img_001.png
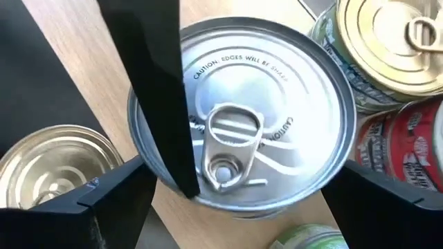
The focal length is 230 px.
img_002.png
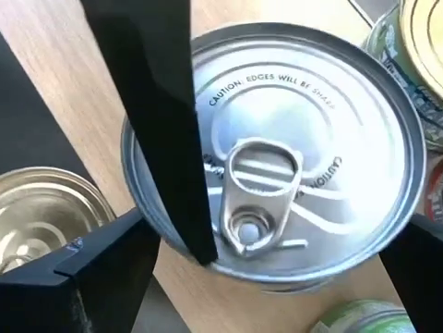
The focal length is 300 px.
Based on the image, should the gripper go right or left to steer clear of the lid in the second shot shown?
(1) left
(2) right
2
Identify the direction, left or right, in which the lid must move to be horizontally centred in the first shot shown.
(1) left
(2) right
2
